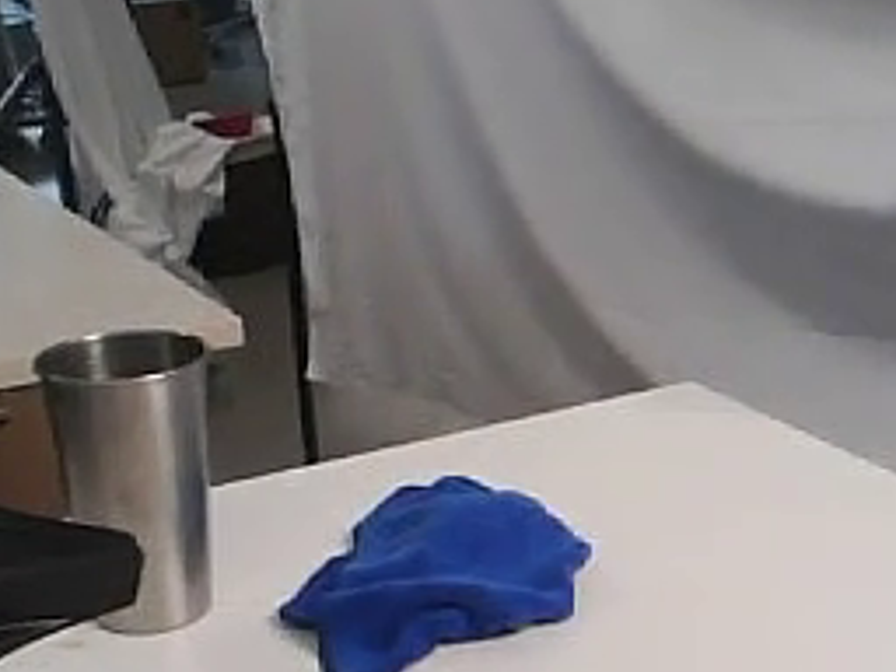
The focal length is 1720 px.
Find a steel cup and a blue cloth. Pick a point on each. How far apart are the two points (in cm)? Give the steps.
Steel cup: pixel (131, 474), depth ≈ 84.8 cm
Blue cloth: pixel (439, 575), depth ≈ 88.4 cm
Offset across the image ≈ 15.9 cm
Depth offset = 88.4 − 84.8 = 3.6 cm
Total distance = √(offset across the image² + depth offset²) = √(15.9² + 3.6²) = 16.3 cm
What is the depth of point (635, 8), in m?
1.848
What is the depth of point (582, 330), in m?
2.106
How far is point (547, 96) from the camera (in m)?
2.011
